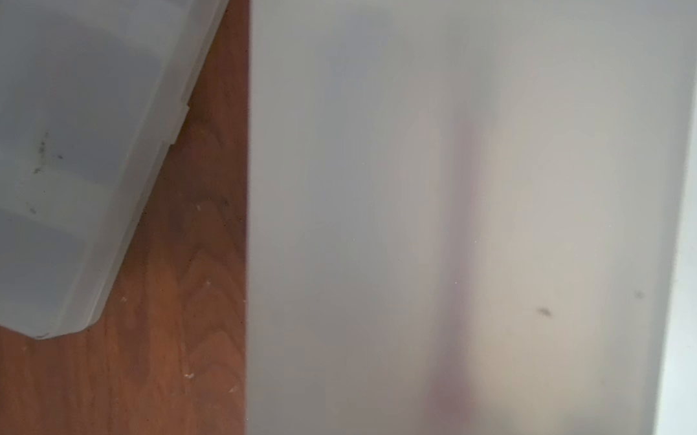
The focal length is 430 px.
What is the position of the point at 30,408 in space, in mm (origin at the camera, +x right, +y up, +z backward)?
(-147, -86, -244)

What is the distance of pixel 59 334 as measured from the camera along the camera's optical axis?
220mm

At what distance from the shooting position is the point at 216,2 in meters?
0.216

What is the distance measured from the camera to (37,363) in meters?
0.243

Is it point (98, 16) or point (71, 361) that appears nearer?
point (98, 16)

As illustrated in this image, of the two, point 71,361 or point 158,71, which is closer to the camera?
point 158,71

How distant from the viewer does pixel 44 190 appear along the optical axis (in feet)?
0.696

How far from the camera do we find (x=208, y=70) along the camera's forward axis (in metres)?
0.229

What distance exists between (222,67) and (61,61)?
62 millimetres

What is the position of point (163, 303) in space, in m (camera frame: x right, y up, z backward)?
(-0.087, -0.040, -0.239)

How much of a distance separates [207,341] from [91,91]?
0.385 ft

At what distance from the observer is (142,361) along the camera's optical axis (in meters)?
0.241

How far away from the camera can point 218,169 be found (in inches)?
9.20

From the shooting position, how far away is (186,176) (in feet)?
0.769

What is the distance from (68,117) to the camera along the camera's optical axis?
21.5 cm

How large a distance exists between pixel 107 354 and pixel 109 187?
8.3cm

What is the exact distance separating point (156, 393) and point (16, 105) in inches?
5.31

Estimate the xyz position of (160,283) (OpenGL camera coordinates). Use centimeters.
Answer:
(-8.8, -3.1, -23.9)

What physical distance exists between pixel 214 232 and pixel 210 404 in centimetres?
8.1
